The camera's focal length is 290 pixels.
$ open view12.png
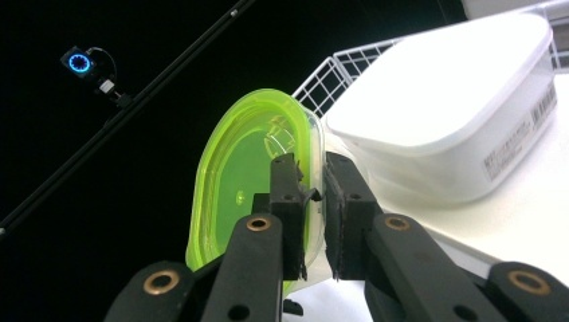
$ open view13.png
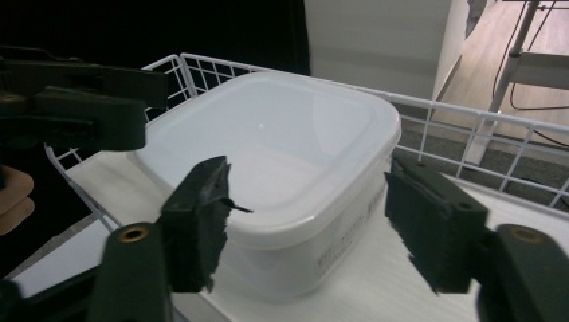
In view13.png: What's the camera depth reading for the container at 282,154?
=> ~0.138 meters
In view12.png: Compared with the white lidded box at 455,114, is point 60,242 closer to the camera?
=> nope
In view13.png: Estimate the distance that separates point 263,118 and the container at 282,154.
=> ~0.036 meters
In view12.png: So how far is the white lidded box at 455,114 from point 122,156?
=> ~1.107 meters
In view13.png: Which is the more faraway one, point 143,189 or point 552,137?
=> point 552,137
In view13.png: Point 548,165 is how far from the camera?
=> ~1.372 meters
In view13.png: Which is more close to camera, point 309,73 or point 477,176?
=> point 477,176
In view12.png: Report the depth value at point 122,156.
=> ~1.038 meters
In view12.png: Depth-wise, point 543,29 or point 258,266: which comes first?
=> point 258,266
